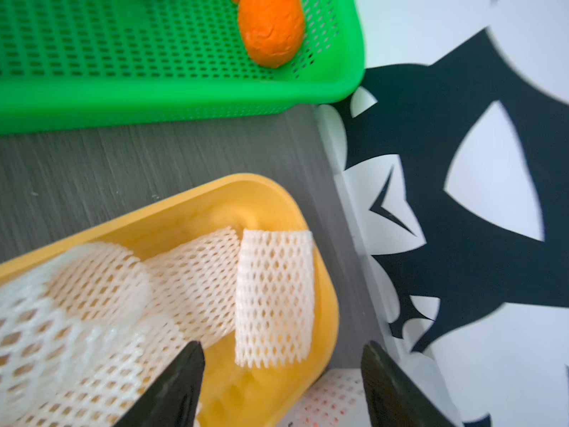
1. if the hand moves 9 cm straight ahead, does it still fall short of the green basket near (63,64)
yes
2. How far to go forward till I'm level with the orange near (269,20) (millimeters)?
223 mm.
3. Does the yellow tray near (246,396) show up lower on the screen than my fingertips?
Yes.
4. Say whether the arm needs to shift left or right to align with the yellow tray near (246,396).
left
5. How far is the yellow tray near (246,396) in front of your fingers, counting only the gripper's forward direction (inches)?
2.1 in ahead.
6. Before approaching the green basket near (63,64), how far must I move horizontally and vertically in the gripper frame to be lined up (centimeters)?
It's 18.4 cm to the left and 10.4 cm up.
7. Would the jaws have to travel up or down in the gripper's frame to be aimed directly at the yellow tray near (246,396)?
In the gripper frame, pointing straight at the yellow tray near (246,396) requires the gripper to move down.
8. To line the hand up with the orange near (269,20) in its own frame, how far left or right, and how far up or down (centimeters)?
To line the gripper up with the orange near (269,20) in its own frame, it should move 1.9 cm to the left and 14.2 cm up.
